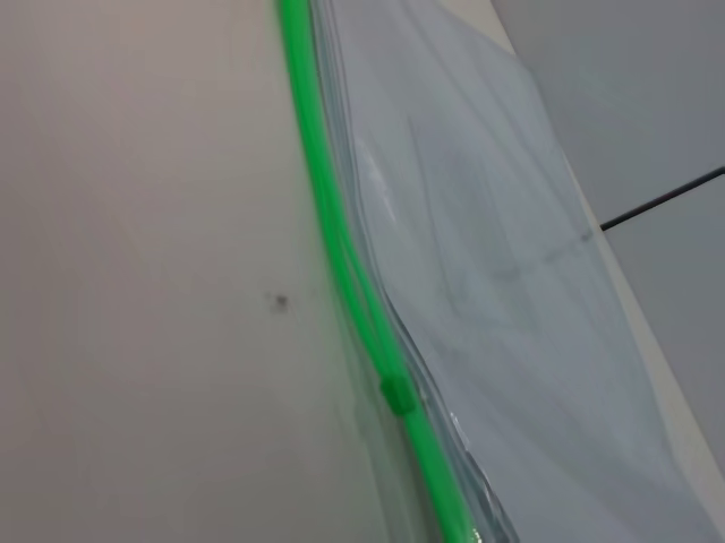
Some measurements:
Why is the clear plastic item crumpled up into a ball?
It isn't crumpled into a ball; the clear plastic is lying spread out flat.

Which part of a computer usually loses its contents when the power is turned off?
The RAM

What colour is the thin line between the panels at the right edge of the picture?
The thin line is black.

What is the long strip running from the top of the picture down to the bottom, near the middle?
It is a zip closure along the edge of a clear plastic bag.

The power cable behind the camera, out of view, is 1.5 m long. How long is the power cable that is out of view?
The power cable is 1.5 m long.

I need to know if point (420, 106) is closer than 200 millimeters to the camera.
nope

